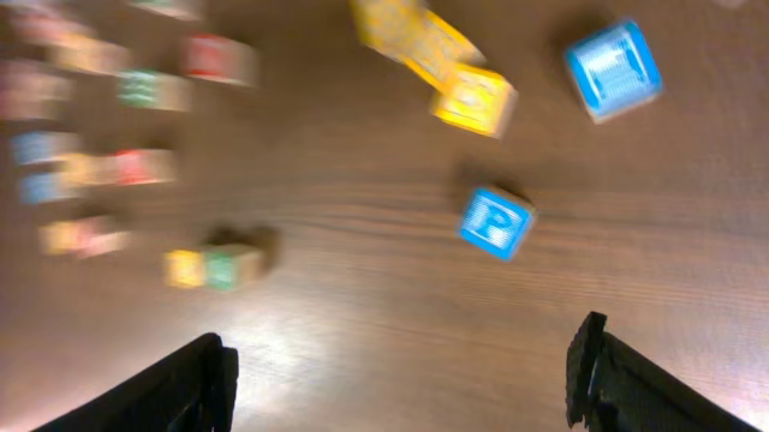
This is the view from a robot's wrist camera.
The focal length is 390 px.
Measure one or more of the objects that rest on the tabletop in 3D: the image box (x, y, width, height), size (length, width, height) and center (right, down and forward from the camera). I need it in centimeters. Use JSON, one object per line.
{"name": "green cube", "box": [204, 245, 58, 45], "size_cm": [3.6, 3.2, 3.0], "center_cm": [-13.1, 4.4, 33.6]}

